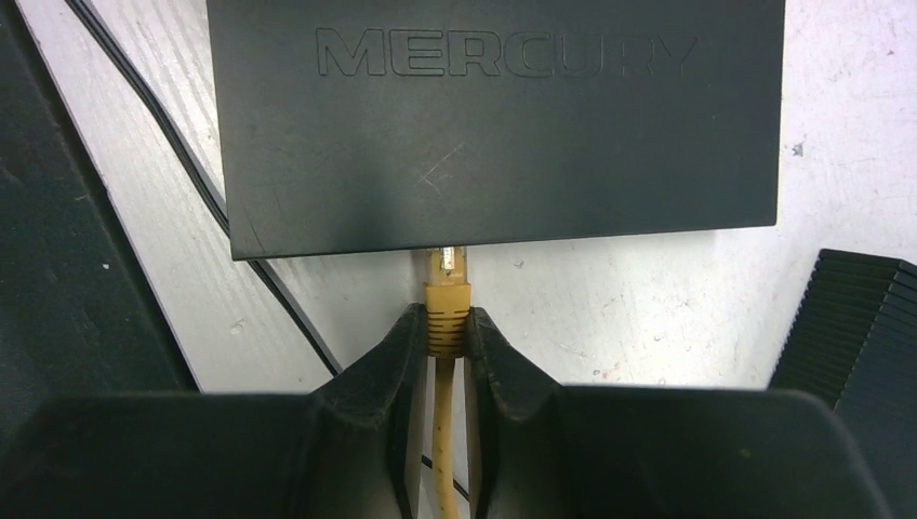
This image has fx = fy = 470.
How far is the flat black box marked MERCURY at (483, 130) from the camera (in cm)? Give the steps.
Real size ≈ 15.4 cm
Endpoints: (221, 130), (779, 130)
Size in the image = 779 − 221 = 558 px
Depth = focal length × real size ÷ size in the image = 470 × 15.4 ÷ 558 = 13.0 cm
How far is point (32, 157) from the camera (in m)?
0.126
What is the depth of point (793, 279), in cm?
17.7
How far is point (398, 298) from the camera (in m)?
0.149
